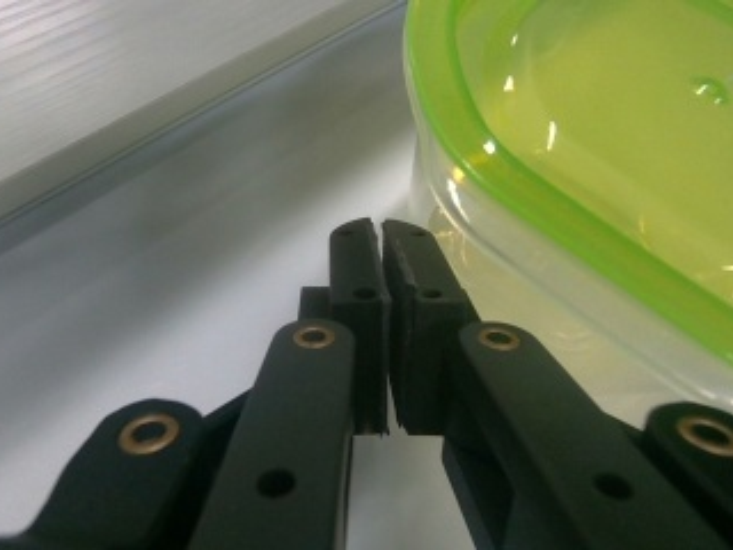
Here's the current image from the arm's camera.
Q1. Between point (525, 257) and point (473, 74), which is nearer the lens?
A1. point (525, 257)

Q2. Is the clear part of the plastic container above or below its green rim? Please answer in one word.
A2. Below

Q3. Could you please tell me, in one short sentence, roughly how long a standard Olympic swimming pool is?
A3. A standard Olympic swimming pool is 50 metres long.

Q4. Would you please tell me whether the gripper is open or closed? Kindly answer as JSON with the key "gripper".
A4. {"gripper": "closed"}

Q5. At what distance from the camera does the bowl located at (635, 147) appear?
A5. 6.7 inches

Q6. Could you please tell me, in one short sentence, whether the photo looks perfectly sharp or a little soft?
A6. The photo looks a little soft and grainy.

